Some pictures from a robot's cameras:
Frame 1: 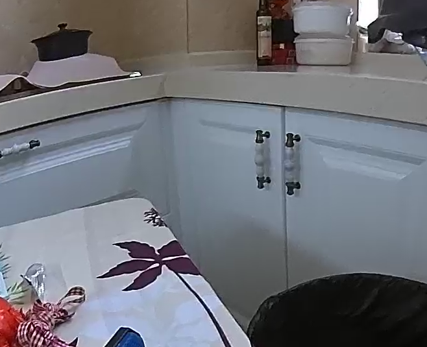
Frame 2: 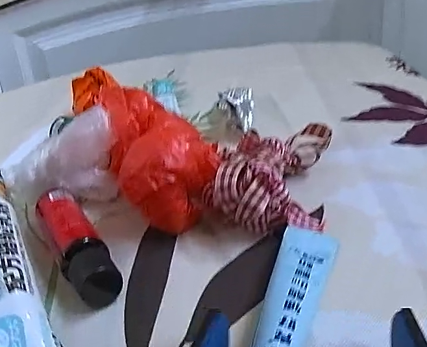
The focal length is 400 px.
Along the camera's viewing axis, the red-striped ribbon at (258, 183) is 165 millimeters out.
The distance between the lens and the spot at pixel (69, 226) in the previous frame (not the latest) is 562 millimeters.
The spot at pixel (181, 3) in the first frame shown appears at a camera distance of 1105 millimeters.
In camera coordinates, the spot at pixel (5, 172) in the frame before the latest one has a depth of 808 millimeters.
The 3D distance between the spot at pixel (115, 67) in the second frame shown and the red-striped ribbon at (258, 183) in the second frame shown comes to 370 millimeters.
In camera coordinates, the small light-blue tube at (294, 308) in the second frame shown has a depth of 123 millimeters.
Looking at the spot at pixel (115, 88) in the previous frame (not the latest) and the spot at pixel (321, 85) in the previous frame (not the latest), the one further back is the spot at pixel (115, 88) in the previous frame (not the latest).
